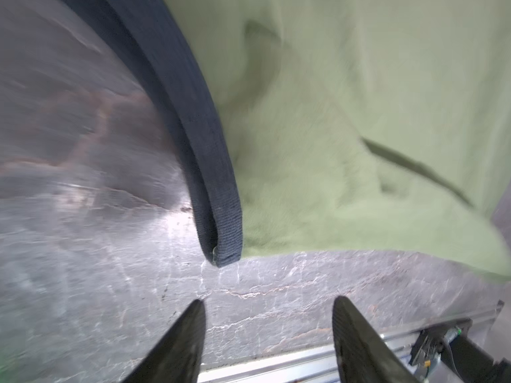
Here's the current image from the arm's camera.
Q1. Where does the dark strap near <134, 22> sit laterally compared with the fingertips?
A1. 5.5 cm left.

Q2. In the wrist camera image, what side-to-side and up-down translation aligns the tool tip with the green cloth near <345, 82>?
A2. 5.3 cm right, then 8.0 cm up.

Q3. Advance the TCP 4 cm along its approach direction: would it remain short of the green cloth near <345, 82>? Answer yes or no.
A3. Yes.

Q4. what's the forward distance to the dark strap near <134, 22> from the fingertips along the approach axis
A4. 5.0 cm.

